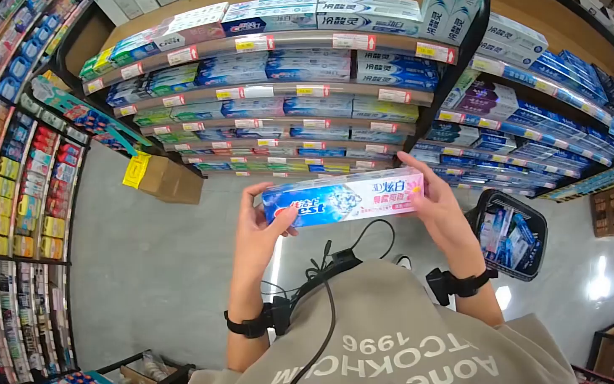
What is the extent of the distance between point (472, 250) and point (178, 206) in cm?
178.2

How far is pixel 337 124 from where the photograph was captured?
3.243 ft

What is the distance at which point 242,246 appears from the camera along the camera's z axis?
36.2cm

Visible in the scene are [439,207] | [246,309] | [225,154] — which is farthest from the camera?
[225,154]

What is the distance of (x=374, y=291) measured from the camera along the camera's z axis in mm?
432

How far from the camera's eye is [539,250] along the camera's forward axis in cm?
95.7

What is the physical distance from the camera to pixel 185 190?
148.7 cm

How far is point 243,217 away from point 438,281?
33.4 centimetres

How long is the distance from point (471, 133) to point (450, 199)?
2.437 feet

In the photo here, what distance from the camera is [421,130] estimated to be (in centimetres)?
84.2

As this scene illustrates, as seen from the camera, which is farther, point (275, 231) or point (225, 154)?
point (225, 154)

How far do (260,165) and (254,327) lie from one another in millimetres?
1142

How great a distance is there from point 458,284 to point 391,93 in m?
0.536

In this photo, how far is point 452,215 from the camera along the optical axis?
12.76 inches

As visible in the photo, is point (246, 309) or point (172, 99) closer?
point (246, 309)

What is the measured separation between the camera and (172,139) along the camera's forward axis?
3.576ft

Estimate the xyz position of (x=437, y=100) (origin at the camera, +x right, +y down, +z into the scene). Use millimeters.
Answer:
(381, -279, 668)

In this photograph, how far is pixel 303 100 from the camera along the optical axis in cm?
84.5

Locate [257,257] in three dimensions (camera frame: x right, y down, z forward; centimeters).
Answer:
(-7.1, 9.1, 35.5)

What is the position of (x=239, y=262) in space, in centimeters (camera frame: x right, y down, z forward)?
(-10.0, 10.2, 35.9)

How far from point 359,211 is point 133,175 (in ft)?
4.693

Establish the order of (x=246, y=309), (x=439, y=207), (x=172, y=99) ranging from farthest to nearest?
(x=172, y=99), (x=246, y=309), (x=439, y=207)

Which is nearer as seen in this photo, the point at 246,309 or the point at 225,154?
the point at 246,309
